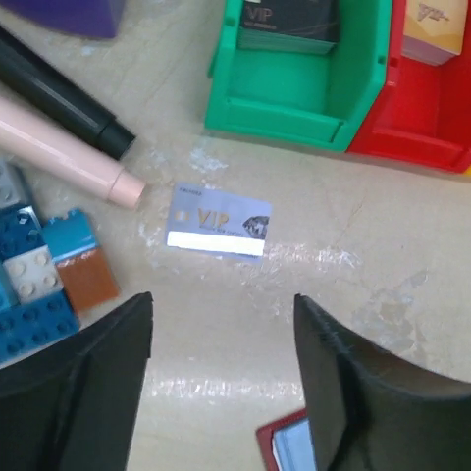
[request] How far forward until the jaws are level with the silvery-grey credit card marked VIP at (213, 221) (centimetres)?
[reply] approx. 14.6 cm
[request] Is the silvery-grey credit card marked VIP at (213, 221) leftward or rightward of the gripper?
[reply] left
